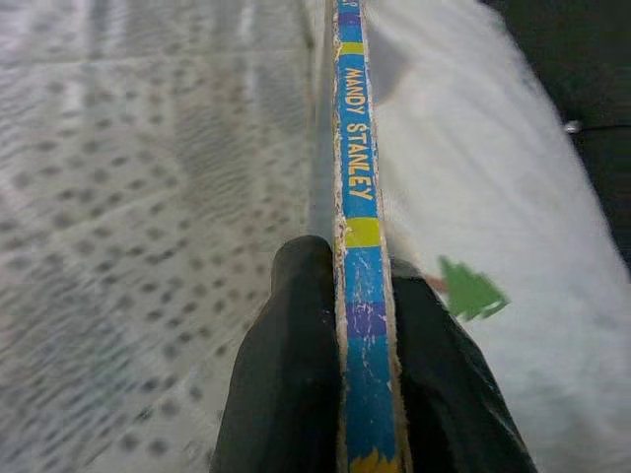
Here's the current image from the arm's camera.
So how far away from us is the spot at x=553, y=441 in this picture in cm? Round it. Return JSON.
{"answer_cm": 26}
Camera-to-spot at x=391, y=39 range in cm? Round it. Return JSON.
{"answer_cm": 36}
Is it more than 64 cm from the camera to the spot at x=569, y=168? Return JSON.
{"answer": false}
Would the spot at x=226, y=20 be more than 93 cm from the camera in this shot? Return JSON.
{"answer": false}
Work out how far the spot at x=226, y=20 is from the spot at x=553, y=441. (in cm) Round it. Return JSON.
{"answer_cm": 45}
Check whether the distance from the camera to the spot at x=22, y=26 is below 10 cm. Return JSON.
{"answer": false}
Estimate the true distance between the spot at x=569, y=168 and the spot at x=22, y=26. (in cm) Round it. Return JSON.
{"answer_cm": 40}
